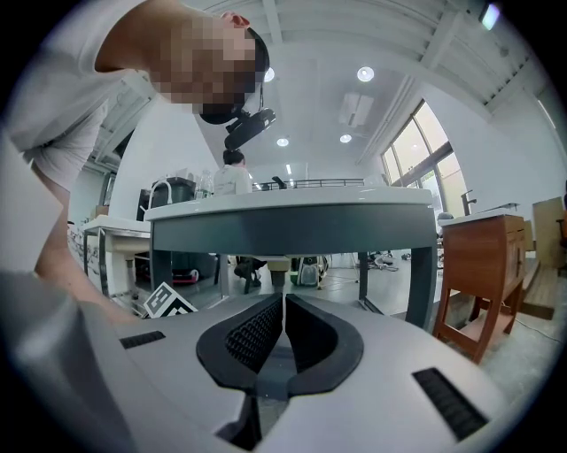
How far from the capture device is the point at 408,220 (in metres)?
0.179

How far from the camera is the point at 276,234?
0.702 feet

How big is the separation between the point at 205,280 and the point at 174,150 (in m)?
2.620

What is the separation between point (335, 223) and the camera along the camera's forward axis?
7.92 inches

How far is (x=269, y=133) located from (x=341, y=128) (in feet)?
9.855

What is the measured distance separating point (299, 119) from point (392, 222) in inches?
234.54

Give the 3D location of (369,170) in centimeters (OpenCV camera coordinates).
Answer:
(408.7, -274.6, 550.9)

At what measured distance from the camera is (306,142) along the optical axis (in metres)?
5.378

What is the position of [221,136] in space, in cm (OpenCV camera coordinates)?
(-255.0, -369.7, 454.0)

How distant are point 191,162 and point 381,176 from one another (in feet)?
11.710

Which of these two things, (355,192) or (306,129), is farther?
(306,129)

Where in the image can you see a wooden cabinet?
(483, 265)

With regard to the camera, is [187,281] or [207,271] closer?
[187,281]

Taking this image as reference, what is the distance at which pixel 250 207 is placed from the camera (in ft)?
0.716

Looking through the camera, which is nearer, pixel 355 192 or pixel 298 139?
pixel 355 192

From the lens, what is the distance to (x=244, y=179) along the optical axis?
3.113 ft

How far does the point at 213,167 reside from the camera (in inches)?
133.58

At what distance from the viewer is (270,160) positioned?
20.328 ft
